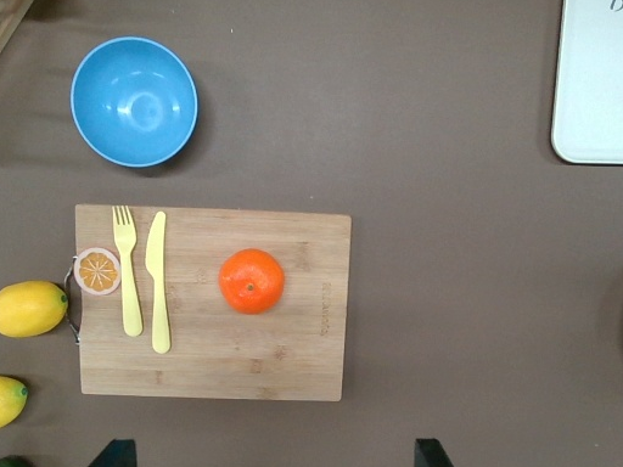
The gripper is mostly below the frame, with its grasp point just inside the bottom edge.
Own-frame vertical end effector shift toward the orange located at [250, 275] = up
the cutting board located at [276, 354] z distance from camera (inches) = 23.4
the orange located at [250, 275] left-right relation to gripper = left
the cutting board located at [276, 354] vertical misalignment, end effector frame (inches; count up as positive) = -3.1
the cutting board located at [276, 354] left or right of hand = left
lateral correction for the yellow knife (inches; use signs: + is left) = 6.8
